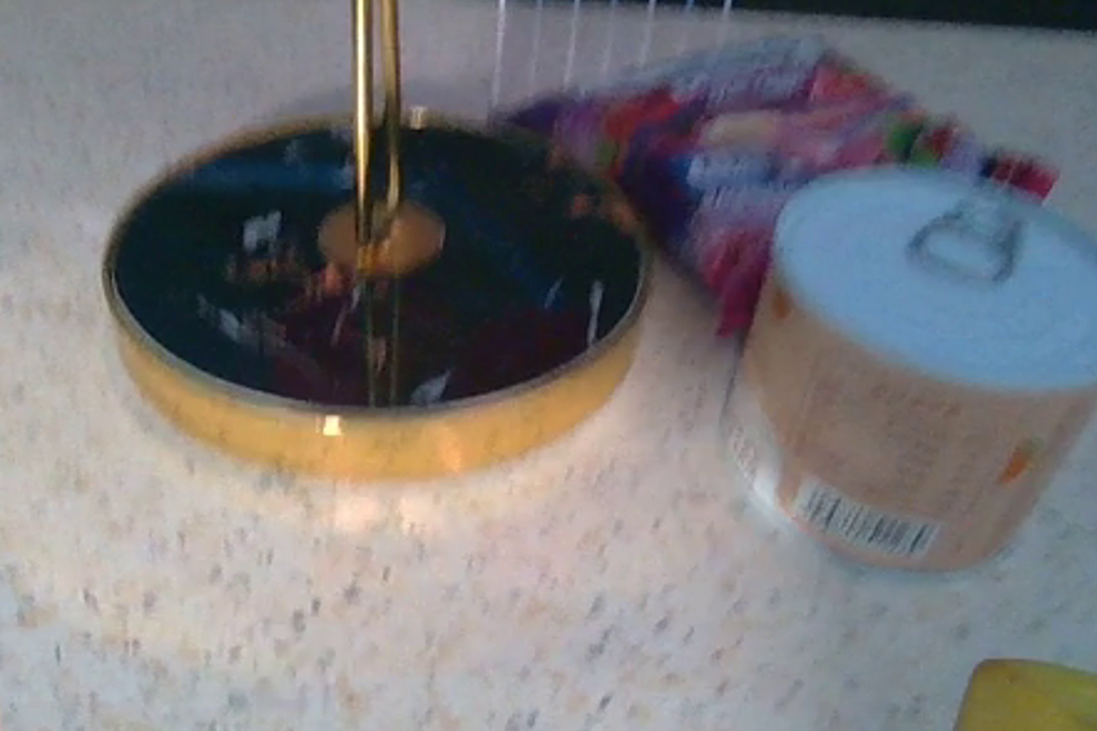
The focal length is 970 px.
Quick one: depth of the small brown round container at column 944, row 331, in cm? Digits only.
18.9
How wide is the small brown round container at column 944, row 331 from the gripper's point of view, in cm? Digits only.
6.9
